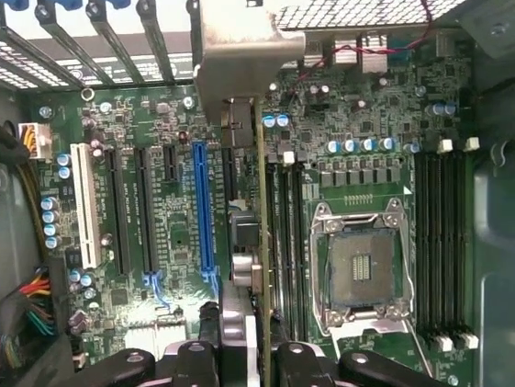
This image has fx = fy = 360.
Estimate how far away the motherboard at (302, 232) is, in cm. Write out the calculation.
True size ≈ 31.4 cm
Edges: (51, 255), (470, 218)
Apparent size = √((470 − 51)² + (255 − 218)²) = 421 px
Distance from the camera = focal length × true size / apparent size = 360 × 31.4 / 421 = 26.9 cm
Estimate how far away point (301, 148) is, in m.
0.263
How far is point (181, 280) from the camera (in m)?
0.266
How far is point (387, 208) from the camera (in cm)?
26.9
